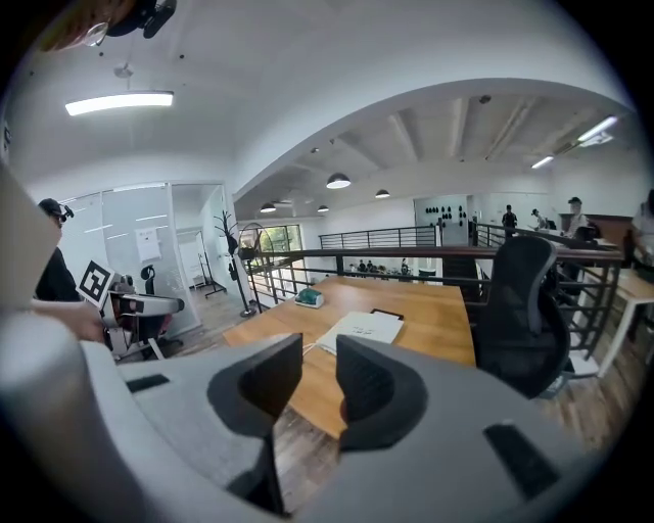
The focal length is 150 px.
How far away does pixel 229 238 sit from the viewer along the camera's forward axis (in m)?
2.141

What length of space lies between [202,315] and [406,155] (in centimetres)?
751.2

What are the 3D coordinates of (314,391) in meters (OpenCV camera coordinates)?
(-0.013, 0.369, 0.357)

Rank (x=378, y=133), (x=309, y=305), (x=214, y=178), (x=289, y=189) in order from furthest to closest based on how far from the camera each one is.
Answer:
(x=289, y=189)
(x=378, y=133)
(x=214, y=178)
(x=309, y=305)

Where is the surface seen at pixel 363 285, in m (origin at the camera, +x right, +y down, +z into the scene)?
(0.318, 0.177, 1.075)

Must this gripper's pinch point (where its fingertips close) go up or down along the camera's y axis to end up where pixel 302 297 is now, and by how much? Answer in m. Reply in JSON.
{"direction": "down", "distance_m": 0.160}

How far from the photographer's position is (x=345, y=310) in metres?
0.786

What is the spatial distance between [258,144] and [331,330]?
247.8 centimetres

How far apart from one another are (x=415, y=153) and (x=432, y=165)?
1103 millimetres

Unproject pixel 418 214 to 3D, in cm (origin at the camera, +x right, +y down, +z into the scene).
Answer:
(448.1, -211.7, 607.3)

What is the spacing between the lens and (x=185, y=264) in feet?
12.560

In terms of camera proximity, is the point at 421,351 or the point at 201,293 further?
the point at 201,293

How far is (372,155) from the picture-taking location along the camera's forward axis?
453.2 cm

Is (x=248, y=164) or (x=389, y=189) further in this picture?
(x=389, y=189)

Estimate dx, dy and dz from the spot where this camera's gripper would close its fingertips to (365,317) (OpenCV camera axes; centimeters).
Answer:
(21.7, 20.3, 55.3)

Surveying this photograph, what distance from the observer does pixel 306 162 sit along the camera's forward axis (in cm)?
447.4

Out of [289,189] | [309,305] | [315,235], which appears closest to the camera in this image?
[309,305]

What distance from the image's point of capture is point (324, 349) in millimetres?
519

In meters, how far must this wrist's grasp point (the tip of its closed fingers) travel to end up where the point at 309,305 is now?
0.771

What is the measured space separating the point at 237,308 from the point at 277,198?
4.866 metres

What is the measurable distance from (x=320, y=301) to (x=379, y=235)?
22.315ft

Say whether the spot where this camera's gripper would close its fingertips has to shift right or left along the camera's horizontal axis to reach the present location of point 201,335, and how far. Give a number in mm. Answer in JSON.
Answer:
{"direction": "left", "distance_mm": 1735}

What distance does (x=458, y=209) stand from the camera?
4984 mm

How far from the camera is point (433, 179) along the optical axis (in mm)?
4792

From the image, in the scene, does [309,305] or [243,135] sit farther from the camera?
[243,135]

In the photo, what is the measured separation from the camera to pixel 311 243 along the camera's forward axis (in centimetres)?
860.1

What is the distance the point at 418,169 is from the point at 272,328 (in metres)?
7.198
